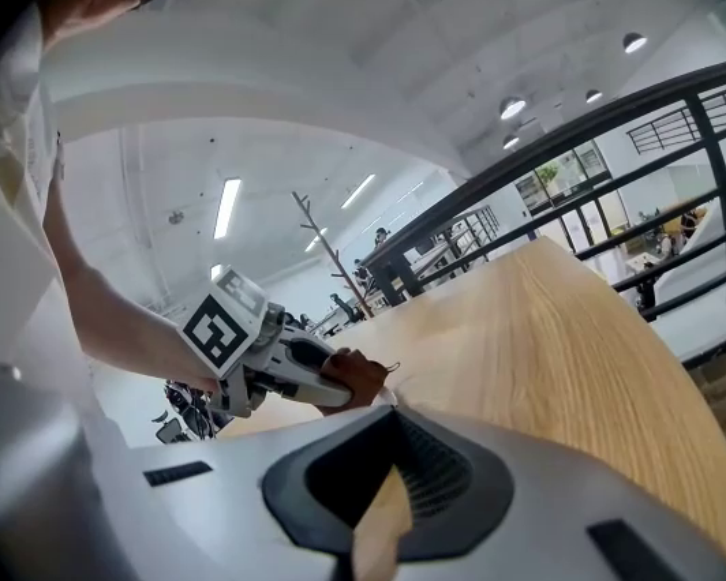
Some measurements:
Question: how far away is the point at (273, 274) from the camera in this shot
Measure in feet. A rough figure will do.
Answer: about 19 ft

Question: How far into the scene is the point at (303, 353), counting from the camera (feet)? A rough figure will do.
Answer: about 1 ft

Question: What's the camera's distance to the point at (426, 176) (feet)? A rough figure will do.
Answer: about 16 ft

Question: The point at (446, 330) and the point at (295, 259): which of them is farther from the lens?
Answer: the point at (295, 259)

Question: What's the length of the vector from the point at (560, 177) to the point at (526, 291) (feet)? A rough figure will do.
Answer: about 25 ft

Question: Tell me how far into the scene the point at (560, 177) sits, measured from the camera. Measure in feet. A rough figure will do.
Answer: about 14 ft

Question: Distance of the point at (526, 291) from the lens (feet)? A rough figure will do.
Answer: about 1 ft

Question: Distance, the point at (273, 274) to the point at (303, 353) (feet)? A rough figure will do.
Answer: about 20 ft

